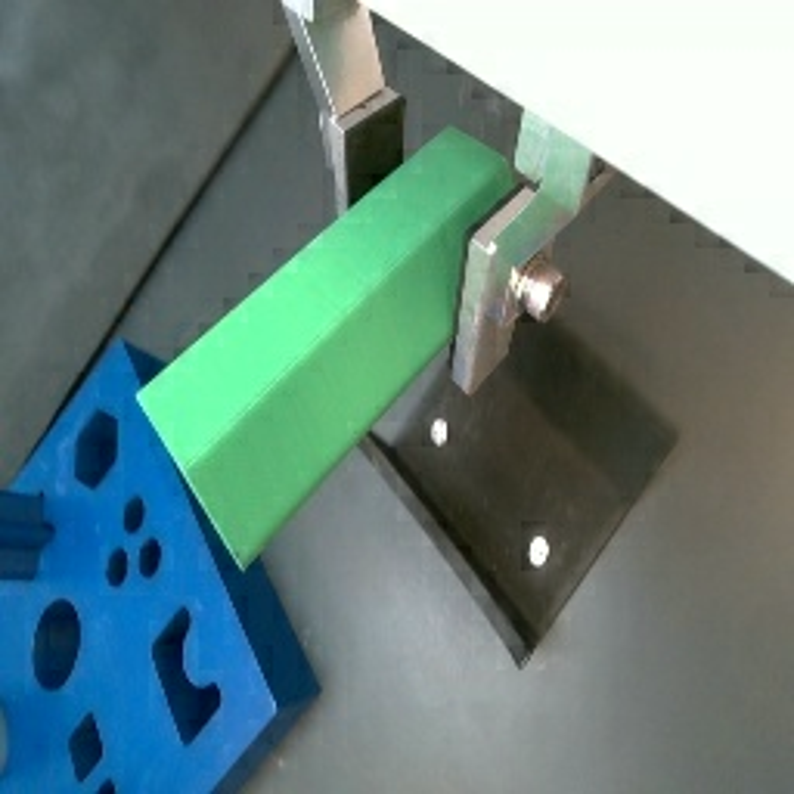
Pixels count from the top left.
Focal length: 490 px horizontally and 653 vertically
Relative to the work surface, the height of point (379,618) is 0 centimeters.
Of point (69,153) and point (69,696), point (69,696) is lower.
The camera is 29 centimeters above the work surface.
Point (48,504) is 5 centimeters above the work surface.
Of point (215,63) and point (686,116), point (215,63) is lower.
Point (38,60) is 10 centimeters above the work surface.
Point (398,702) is 0 centimeters above the work surface.
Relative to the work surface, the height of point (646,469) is 2 centimeters.
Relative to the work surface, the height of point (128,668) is 5 centimeters.
